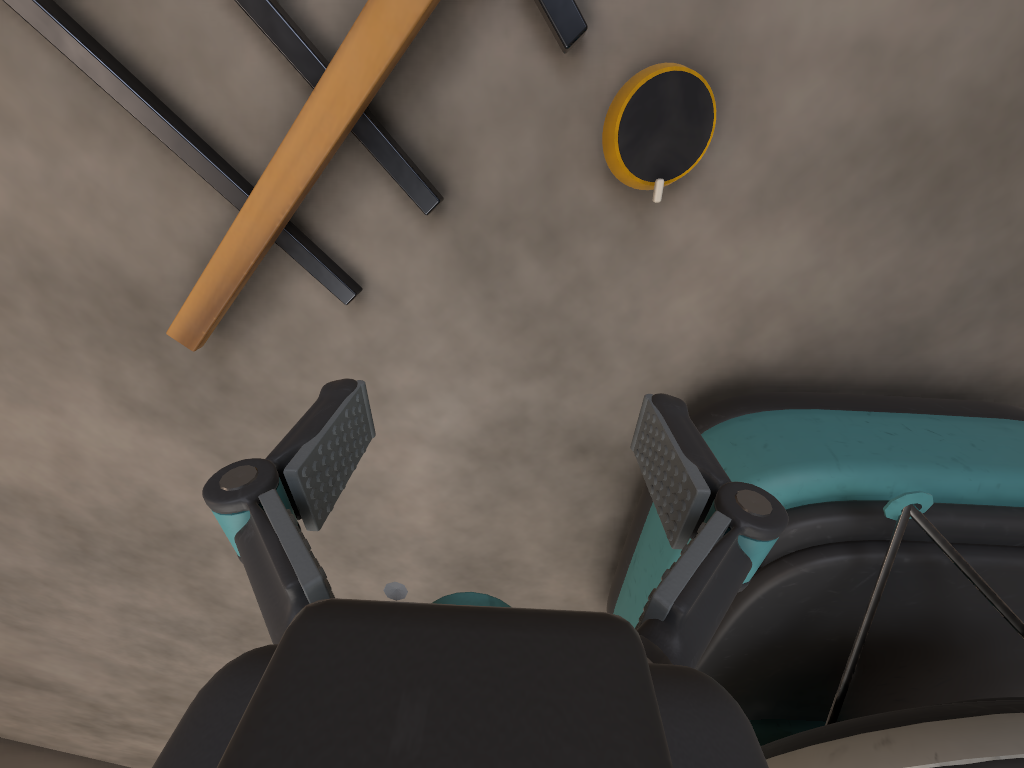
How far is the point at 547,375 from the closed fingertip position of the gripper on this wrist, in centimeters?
27.6

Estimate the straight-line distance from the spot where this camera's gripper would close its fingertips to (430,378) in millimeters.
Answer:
294

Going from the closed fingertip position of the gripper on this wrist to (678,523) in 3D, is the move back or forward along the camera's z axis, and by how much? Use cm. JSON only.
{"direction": "back", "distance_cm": 3.5}

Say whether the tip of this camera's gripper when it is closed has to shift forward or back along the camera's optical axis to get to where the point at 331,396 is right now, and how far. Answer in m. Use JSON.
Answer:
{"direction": "back", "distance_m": 0.017}

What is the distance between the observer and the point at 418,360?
0.404 m

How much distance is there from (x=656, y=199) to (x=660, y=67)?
81 mm

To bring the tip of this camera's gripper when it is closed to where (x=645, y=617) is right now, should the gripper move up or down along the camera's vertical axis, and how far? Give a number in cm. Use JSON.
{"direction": "down", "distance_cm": 3.6}

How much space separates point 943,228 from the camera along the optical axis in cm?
31.6

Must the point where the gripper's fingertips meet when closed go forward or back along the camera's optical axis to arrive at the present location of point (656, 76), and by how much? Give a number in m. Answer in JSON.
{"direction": "forward", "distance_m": 0.113}

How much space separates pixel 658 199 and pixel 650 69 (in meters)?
0.083

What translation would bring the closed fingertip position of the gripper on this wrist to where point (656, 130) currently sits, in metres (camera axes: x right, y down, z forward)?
(0.106, -0.191, 0.129)

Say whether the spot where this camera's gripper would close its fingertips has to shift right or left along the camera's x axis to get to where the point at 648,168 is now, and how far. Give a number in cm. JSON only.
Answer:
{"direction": "right", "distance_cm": 10.5}

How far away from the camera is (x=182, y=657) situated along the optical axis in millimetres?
842

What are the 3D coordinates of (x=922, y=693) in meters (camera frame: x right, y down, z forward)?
(0.433, 0.326, 0.392)

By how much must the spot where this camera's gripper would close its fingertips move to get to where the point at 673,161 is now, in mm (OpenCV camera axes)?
(122, -175, 139)

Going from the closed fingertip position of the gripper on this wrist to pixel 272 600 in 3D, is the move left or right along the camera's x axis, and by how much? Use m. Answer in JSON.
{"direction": "left", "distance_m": 0.044}

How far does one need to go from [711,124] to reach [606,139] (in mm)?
72

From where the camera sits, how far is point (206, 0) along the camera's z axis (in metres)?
0.256

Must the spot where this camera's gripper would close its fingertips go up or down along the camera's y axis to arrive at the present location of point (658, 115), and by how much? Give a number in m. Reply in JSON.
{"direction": "up", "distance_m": 0.199}

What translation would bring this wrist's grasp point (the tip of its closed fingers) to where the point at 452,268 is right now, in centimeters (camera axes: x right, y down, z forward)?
(-5.3, -11.9, 21.3)
